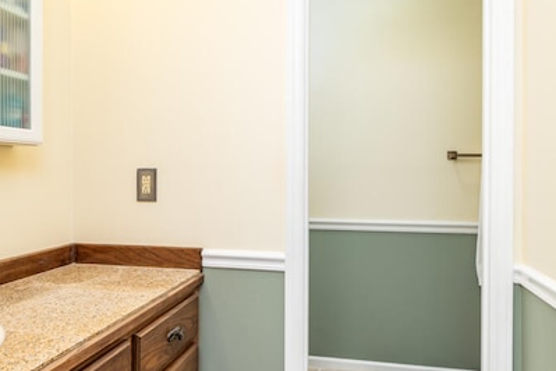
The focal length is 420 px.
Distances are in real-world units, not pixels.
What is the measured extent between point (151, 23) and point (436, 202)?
74.4 inches

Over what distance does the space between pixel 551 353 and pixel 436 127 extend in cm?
156

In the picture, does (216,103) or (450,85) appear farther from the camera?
(450,85)

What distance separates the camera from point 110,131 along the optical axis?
5.22 feet

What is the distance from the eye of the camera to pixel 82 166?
162cm

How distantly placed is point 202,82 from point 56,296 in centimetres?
86

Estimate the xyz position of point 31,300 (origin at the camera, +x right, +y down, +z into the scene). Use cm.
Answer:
(-67, 31, 110)

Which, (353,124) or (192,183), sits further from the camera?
(353,124)

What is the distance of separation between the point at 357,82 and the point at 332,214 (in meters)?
0.83

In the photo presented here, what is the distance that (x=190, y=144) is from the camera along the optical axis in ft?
5.09

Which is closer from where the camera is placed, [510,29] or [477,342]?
[510,29]

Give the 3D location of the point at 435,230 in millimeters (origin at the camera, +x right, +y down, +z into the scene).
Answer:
(901, 257, 2588)

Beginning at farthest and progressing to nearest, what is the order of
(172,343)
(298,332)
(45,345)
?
1. (298,332)
2. (172,343)
3. (45,345)

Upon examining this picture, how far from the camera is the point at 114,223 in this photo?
5.26 feet

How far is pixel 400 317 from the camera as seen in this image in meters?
2.67

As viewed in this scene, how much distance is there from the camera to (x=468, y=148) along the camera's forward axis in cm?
257

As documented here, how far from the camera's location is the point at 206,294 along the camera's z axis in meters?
1.55

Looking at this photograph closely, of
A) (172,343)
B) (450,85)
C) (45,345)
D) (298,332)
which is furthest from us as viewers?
(450,85)

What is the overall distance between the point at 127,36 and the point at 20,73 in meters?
0.47

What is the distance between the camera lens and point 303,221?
151 centimetres

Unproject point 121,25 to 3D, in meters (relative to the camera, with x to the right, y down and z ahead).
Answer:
(-0.61, -0.62, 1.57)

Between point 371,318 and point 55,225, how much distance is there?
1936 millimetres

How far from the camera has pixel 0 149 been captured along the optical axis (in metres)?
1.27
